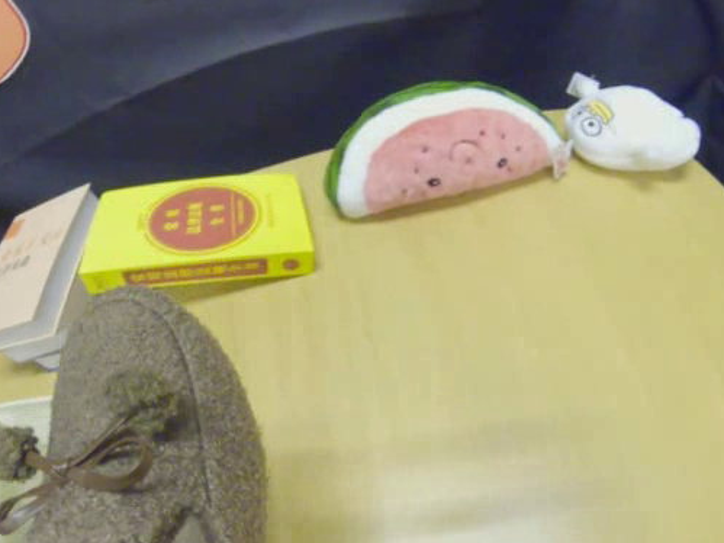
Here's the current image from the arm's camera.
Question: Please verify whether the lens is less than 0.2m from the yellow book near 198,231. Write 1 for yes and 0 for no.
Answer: 0

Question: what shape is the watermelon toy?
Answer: it's a half circle, like a cut slice.

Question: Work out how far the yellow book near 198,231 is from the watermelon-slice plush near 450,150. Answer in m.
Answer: 0.310

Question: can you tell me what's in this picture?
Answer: a light wooden table holds a watermelon plush, a white soft toy, a yellow book, a pale book and a fuzzy grey-brown item with a bow, with dark fabric behind.

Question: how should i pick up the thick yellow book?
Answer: grip it firmly across its spine and opposite edge so it stays closed and doesn't slip.

